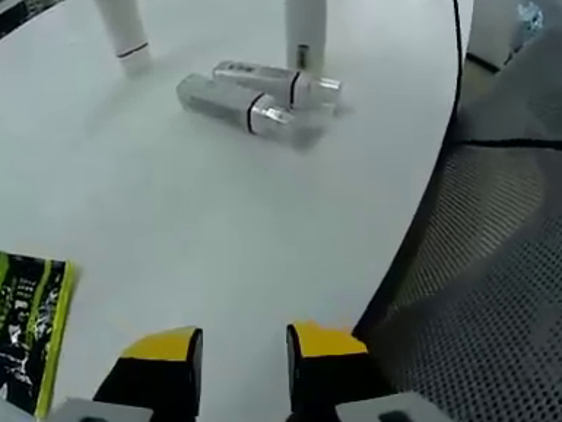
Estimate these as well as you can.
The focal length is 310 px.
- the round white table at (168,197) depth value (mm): 216
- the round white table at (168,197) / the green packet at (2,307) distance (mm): 165
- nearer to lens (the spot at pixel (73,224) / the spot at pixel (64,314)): spot at pixel (64,314)
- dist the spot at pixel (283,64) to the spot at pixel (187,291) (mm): 260
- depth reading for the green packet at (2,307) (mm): 153
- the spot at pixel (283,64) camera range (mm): 317
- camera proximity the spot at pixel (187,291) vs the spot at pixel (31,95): spot at pixel (187,291)
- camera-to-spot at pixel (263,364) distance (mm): 155
